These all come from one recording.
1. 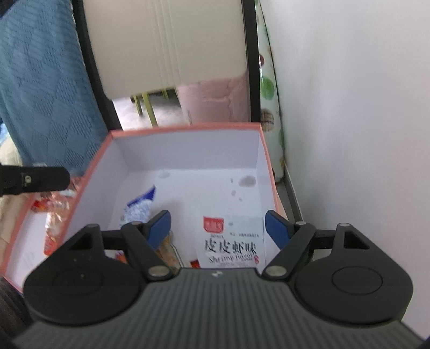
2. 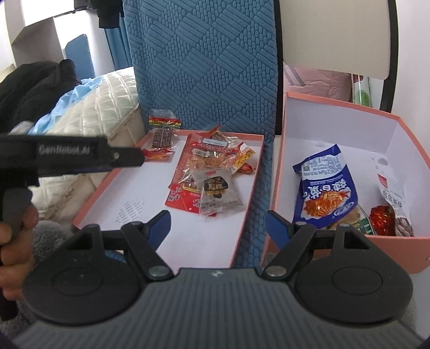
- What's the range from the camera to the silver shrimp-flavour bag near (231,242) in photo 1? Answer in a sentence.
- Its depth is about 292 mm.
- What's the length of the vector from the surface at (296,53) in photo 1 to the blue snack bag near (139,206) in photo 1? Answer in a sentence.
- The distance is about 612 mm.
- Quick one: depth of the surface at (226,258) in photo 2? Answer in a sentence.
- It's about 260 mm away.
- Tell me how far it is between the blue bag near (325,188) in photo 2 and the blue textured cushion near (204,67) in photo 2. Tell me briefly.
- Roughly 349 mm in a straight line.
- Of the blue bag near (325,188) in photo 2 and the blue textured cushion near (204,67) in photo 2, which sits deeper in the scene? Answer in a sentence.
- The blue textured cushion sits farther back.
